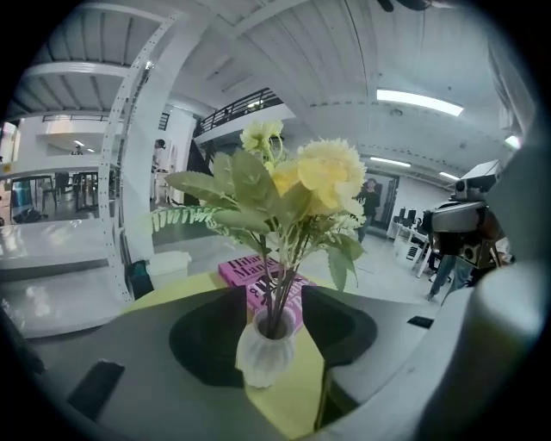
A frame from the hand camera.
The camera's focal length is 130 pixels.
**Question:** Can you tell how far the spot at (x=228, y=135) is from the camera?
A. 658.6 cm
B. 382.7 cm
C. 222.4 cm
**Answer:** B.

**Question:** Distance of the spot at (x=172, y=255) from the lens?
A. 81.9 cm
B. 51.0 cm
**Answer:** A.

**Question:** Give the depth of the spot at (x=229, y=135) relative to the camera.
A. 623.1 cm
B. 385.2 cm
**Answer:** B.

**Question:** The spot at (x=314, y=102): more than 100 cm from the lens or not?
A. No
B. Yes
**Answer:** B.

